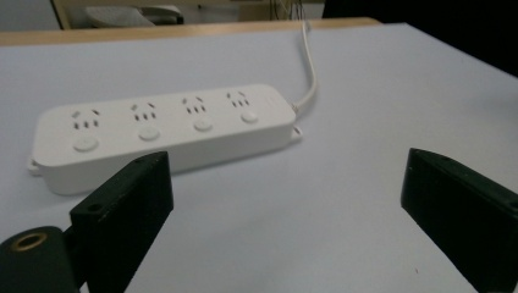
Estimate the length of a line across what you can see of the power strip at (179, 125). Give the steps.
Physical size ≈ 20.1 cm
Edge pixels: (32, 157), (287, 103)
Size in pixels = sqrt((287 - 32)^2 + (157 - 103)^2) = 261 px
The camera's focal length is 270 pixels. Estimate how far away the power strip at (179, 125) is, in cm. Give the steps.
Distance = focal length * physical size / size in pixels = 270 * 20.1 / 261 = 20.8 cm
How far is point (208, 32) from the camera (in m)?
0.467
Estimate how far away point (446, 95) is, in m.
0.395
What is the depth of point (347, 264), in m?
0.183
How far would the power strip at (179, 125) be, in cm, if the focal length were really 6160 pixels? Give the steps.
Distance = focal length * physical size / size in pixels = 6160 * 20.1 / 261 = 474.4 cm
